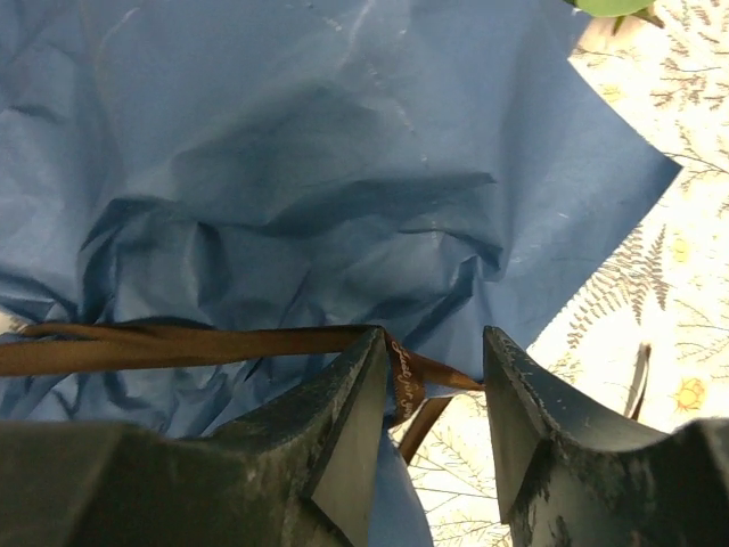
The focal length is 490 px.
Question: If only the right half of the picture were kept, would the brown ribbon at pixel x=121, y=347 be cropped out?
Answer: yes

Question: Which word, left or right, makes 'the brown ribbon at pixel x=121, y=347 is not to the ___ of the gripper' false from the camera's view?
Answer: left

